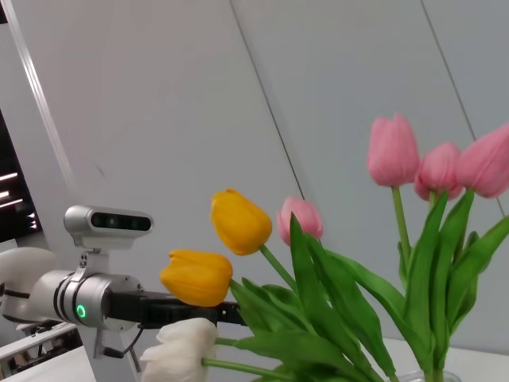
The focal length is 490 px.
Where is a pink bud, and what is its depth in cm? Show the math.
Position in the image: (393, 155)
Edges: (393, 119), (393, 185)
Apparent size = 185 - 119 = 66 px
True size ≈ 4.4 cm
Distance from the camera = focal length · true size / apparent size = 490 · 4.4 / 66 = 32.7 cm
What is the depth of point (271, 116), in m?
0.905
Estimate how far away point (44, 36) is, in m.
0.780
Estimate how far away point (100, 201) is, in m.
0.776
